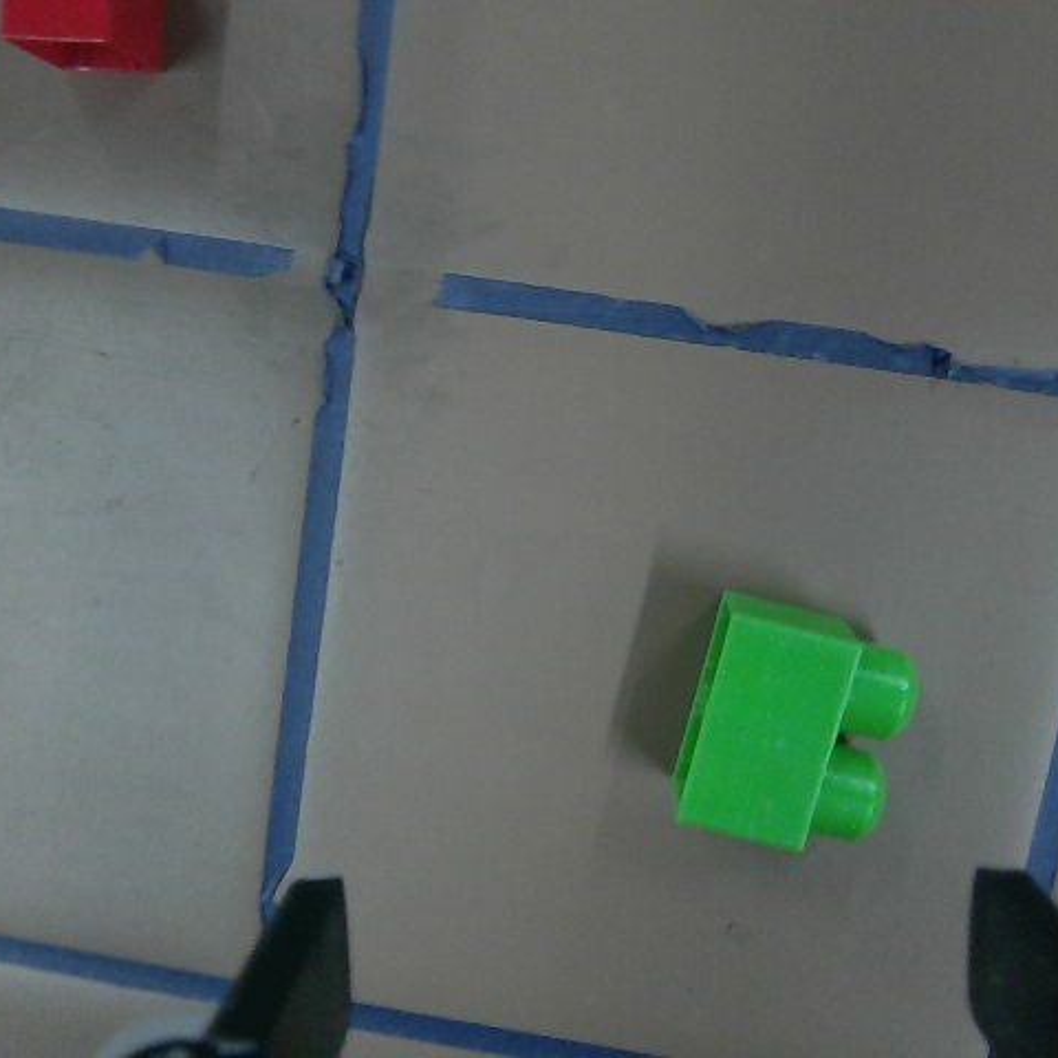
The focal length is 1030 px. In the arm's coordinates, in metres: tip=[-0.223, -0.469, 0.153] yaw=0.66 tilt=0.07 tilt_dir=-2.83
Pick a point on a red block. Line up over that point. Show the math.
Red block: pixel (76, 34)
Going straight down, the gripper lands at: (653, 670)
Error right in the image ≈ -0.150 m
Error up in the image ≈ 0.182 m
Image right, in the arm's axes = (cos(yaw), sin(yaw)) = (cos(0.66), sin(0.66)) = (0.790, 0.613)
Image up, in the arm's axes = (-sin(yaw), cos(yaw)) = (-0.613, 0.790)
Move = error right × image right + error up × image up = -0.150 × (0.790, 0.613) + 0.182 × (-0.613, 0.790) = (-0.230, 0.052) m
Target = tip + move = (-0.223, -0.469) + (-0.230, 0.052) = (-0.453, -0.417) m
Length of the move = √((-0.230)² + 0.052²) = 0.236 m
Lined up before moving (within 0.02 m)? 0.236 ≥ 0.02, so no
